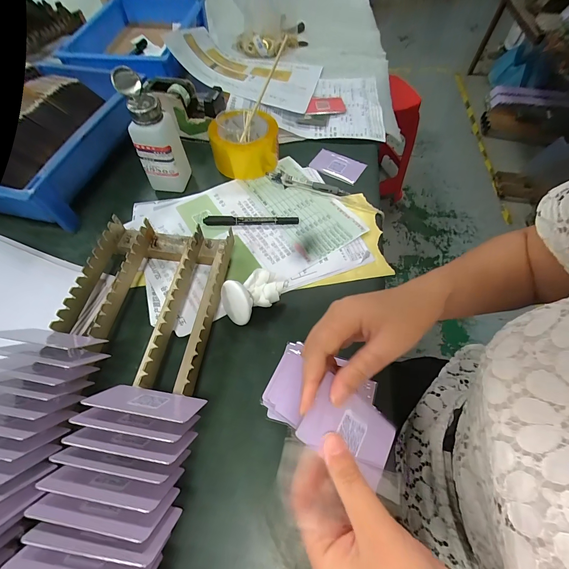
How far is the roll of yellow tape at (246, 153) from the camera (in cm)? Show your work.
Edge pixels: (209, 143), (278, 143)
Actual size across the view: about 11.1 cm
Size in the image = 278 - 209 = 69 px
Focal length: about 290 px
Depth = focal length * actual size / size in the image = 290 * 11.1 / 69 = 46.7 cm
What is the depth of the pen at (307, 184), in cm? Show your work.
Edge pixels: (268, 174), (342, 196)
Actual size across the view: about 12.4 cm
Size in the image = sqrt((342 - 268)^2 + (196 - 174)^2) = 77 px
Depth = focal length * actual size / size in the image = 290 * 12.4 / 77 = 46.7 cm
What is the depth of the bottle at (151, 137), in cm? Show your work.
Edge pixels: (129, 68), (177, 193)
Actual size across the view: about 19.0 cm
Size in the image = sqrt((177 - 129)^2 + (193 - 68)^2) = 134 px
Depth = focal length * actual size / size in the image = 290 * 19.0 / 134 = 41.1 cm
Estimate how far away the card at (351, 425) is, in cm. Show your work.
Edge pixels: (305, 414), (384, 467)
Actual size across the view: about 7.4 cm
Size in the image = sqrt((384 - 305)^2 + (467 - 414)^2) = 95 px
Depth = focal length * actual size / size in the image = 290 * 7.4 / 95 = 22.6 cm
